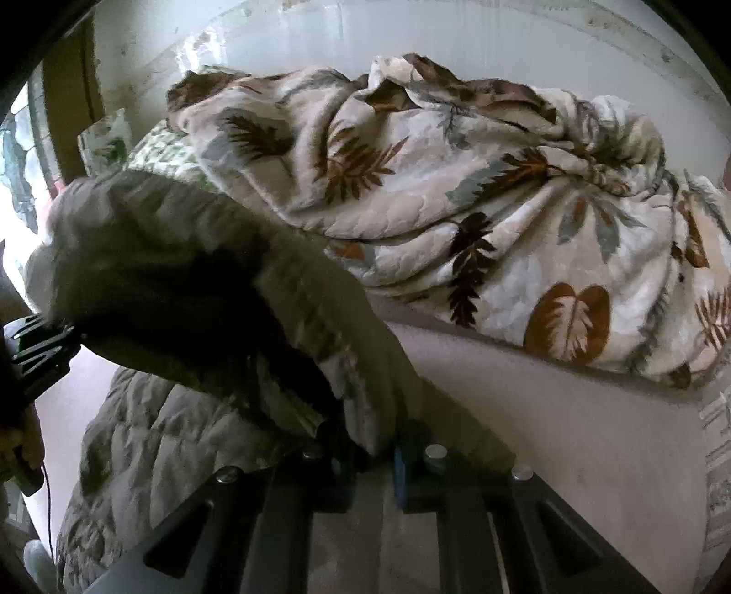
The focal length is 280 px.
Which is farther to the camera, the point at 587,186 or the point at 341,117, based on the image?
the point at 341,117

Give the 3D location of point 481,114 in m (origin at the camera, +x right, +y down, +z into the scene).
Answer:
(0.136, -0.252, 0.257)

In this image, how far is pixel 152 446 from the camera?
0.19m

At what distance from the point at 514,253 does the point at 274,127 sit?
0.34 metres

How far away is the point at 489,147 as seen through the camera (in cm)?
25.3

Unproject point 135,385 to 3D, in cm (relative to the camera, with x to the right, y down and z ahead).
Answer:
(-28.1, 7.7, 24.4)

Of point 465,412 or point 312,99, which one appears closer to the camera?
point 465,412

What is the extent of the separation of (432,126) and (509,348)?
0.991ft

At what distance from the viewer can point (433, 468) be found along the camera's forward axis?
6.9 cm

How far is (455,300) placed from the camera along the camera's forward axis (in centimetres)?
31.5

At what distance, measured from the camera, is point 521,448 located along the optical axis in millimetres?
257

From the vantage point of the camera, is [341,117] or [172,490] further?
[341,117]

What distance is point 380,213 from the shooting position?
292 mm

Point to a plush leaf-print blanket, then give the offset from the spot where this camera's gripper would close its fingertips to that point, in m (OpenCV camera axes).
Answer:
[457,192], offset (0.088, -0.168, 0.130)

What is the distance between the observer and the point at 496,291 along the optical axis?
0.948ft

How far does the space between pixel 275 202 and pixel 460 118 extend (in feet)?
0.81

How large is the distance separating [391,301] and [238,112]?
0.34 metres

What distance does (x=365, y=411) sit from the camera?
0.09 meters
